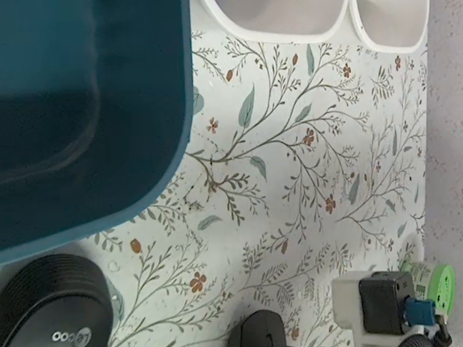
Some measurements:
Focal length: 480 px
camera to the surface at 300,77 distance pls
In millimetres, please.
410 millimetres.
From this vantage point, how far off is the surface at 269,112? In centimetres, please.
38.2 centimetres.
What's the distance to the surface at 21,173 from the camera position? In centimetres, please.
24.2 centimetres.
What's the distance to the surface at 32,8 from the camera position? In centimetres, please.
23.4 centimetres.
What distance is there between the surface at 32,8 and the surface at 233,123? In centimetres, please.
15.7 centimetres.
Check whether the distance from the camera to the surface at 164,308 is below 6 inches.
No.
